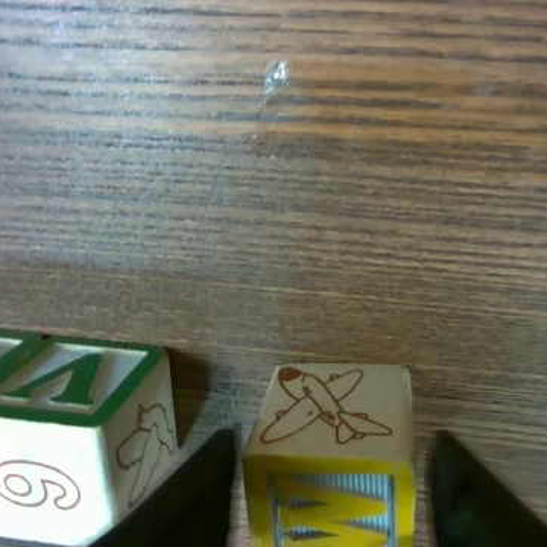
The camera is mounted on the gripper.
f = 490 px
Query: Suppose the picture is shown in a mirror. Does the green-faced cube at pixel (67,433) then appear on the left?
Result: no
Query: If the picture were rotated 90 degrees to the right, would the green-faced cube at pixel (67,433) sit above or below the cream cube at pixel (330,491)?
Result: above
